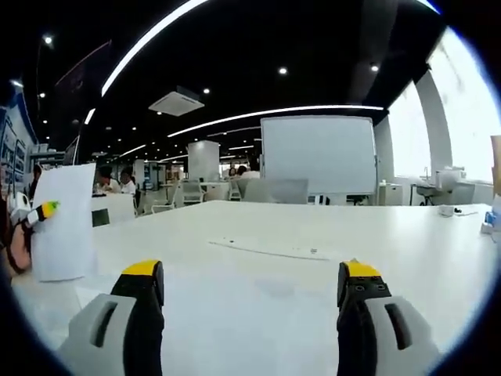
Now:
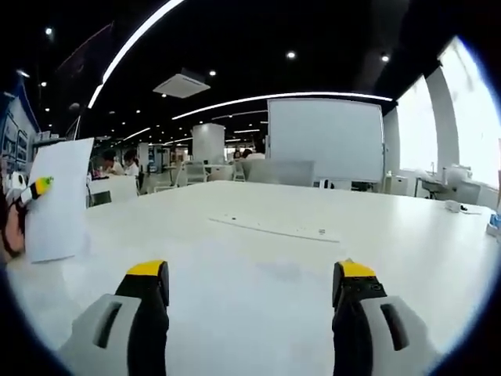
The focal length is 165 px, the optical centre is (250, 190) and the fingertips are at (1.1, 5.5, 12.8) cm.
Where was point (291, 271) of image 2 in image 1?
[288, 290]
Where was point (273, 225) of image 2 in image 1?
[270, 246]
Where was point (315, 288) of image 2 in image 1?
[310, 304]
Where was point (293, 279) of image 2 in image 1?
[289, 297]
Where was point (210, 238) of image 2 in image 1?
[210, 261]
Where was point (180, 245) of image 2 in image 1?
[180, 265]
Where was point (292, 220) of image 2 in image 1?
[288, 240]
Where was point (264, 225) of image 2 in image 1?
[262, 247]
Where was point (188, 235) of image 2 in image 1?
[189, 258]
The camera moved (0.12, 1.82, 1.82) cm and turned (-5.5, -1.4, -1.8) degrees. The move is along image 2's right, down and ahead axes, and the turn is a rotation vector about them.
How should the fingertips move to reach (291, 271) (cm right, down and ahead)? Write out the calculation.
Same point in image 1: (288, 290)
Lens distortion: too large to triangulate
Estimated depth ≈ 19.2 cm
Right of the camera ≈ 5.3 cm
Down from the camera ≈ 10.5 cm
From the fingertips = (right, down, depth) − fingertips = (5.3, 10.5, 19.2) − (1.1, 5.5, 12.8) = (4.2, 5.0, 6.4) cm
Is that point where the fingertips would close? no
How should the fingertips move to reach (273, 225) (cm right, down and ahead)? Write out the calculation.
Same point in image 1: (270, 246)
Lens distortion: small
Without the rotation = (270, 246) rotated by (5.5, 1.4, 1.8) degrees = (272, 230)
Parallax in y = 230 − 225 = 5 px, too small to triangulate
Estimated depth ≈ 35.1 cm
Right of the camera = (x − centre x) × depth ÷ focal length = (273 − 250) × 35.1 ÷ 165 = 4.9 cm
Down from the camera = (y − centre y) × depth ÷ focal length = (225 − 190) × 35.1 ÷ 165 = 7.4 cm
From the fingertips = (right, down, depth) − fingertips = (4.9, 7.4, 35.1) − (1.1, 5.5, 12.8) = (3.8, 1.9, 22.3) cm
Is that point where the fingertips would close? no
